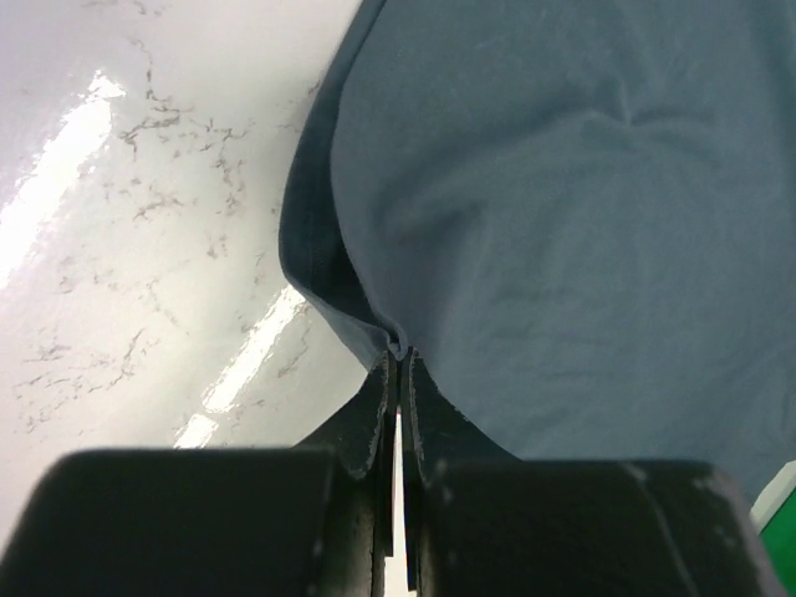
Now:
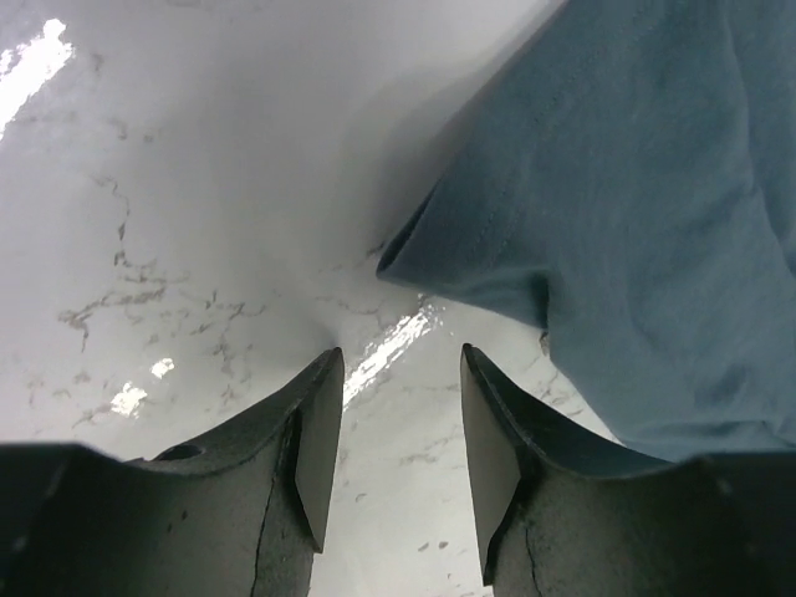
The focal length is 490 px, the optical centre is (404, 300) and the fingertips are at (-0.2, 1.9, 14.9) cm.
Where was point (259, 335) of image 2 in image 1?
[245, 153]
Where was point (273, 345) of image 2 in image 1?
[255, 161]
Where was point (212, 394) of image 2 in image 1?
[219, 200]
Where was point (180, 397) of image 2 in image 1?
[199, 200]
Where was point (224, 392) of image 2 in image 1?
[228, 198]
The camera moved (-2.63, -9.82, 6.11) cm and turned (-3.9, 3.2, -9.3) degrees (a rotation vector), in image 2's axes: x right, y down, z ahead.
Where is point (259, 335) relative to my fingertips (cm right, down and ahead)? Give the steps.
In image 1: (245, 153)
Lens distortion: small
With the camera's turn undone = (245, 153) rotated by (3.9, -3.2, 9.3) degrees = (240, 85)
Parallax in y = 85 - 335 = -250 px
Pixels from centre = 85 - 300 = -215 px
Depth = (focal length * move down - pixels from centre * move ahead) / parallax = (490 * (-9.82) - (-215) * 6.11) / (-250) = (-4811.8 - (-1313.65)) / (-250) = -3498.15 / (-250) = 14.0 cm
Right of the camera = (x - centre x) * depth / focal length = (259 - 404) * 14.0 / 490 = -4.1 cm
Down from the camera = (y - centre y) * depth / focal length = (335 - 300) * 14.0 / 490 = 1.0 cm
From the fingertips = (right, down, depth) - fingertips = (-4.1, 1.0, 14.0) - (-0.2, 1.9, 14.9) = (-3.9, -0.9, -0.9) cm
Would the fingertips close on that exact spot? maybe
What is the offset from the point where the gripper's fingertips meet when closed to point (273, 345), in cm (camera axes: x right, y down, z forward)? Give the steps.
In image 1: (255, 161)
Lens distortion: small
With the camera's turn undone = (255, 161) rotated by (3.9, -3.2, 9.3) degrees = (249, 96)
Parallax in y = 96 - 345 = -249 px
Pixels from centre = 96 - 300 = -204 px
Depth = (focal length * move down - pixels from centre * move ahead) / parallax = (490 * (-9.82) - (-204) * 6.11) / (-249) = (-4811.8 - (-1246.44)) / (-249) = -3565.36 / (-249) = 14.3 cm
Right of the camera = (x - centre x) * depth / focal length = (273 - 404) * 14.3 / 490 = -3.8 cm
Down from the camera = (y - centre y) * depth / focal length = (345 - 300) * 14.3 / 490 = 1.3 cm
From the fingertips = (right, down, depth) - fingertips = (-3.8, 1.3, 14.3) - (-0.2, 1.9, 14.9) = (-3.6, -0.6, -0.6) cm
Would the fingertips close on that exact spot? maybe
